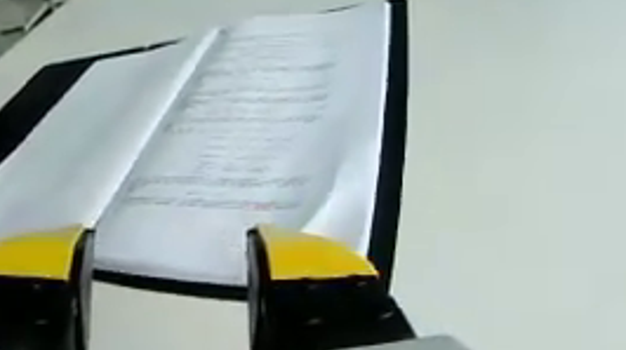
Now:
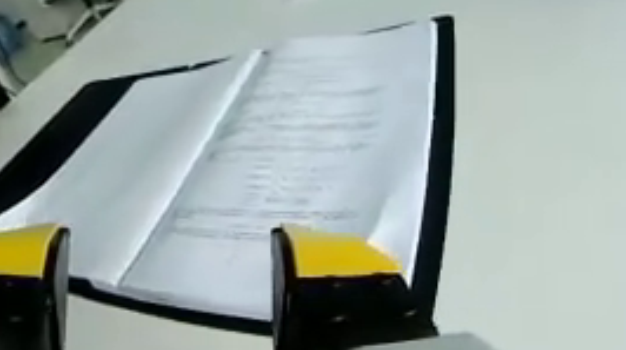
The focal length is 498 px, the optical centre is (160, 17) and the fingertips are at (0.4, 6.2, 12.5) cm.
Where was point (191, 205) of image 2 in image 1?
[147, 175]
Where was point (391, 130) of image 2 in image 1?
[345, 102]
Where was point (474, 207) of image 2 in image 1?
[429, 175]
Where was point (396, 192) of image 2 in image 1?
[350, 159]
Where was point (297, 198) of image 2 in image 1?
[253, 167]
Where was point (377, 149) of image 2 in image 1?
[331, 119]
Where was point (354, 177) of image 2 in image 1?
[308, 146]
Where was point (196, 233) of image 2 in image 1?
[152, 202]
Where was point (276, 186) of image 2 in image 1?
[232, 156]
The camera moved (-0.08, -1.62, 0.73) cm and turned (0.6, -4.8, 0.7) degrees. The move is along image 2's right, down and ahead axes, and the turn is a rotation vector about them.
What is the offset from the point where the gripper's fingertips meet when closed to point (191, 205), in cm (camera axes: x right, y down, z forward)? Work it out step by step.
Same point in image 1: (147, 175)
Lens distortion: too large to triangulate
Depth: about 33.7 cm
Right of the camera: about 2.2 cm
Down from the camera: about 13.4 cm
From the fingertips = (right, down, depth) - fingertips = (2.2, 13.4, 33.7) - (0.4, 6.2, 12.5) = (1.8, 7.2, 21.2) cm
Between the fingers? no
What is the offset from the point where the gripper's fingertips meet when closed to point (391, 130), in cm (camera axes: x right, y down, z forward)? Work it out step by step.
Same point in image 1: (345, 102)
Lens distortion: too large to triangulate
Depth: about 31.1 cm
Right of the camera: about 15.9 cm
Down from the camera: about 7.8 cm
From the fingertips = (right, down, depth) - fingertips = (15.9, 7.8, 31.1) - (0.4, 6.2, 12.5) = (15.5, 1.6, 18.6) cm
Between the fingers? no
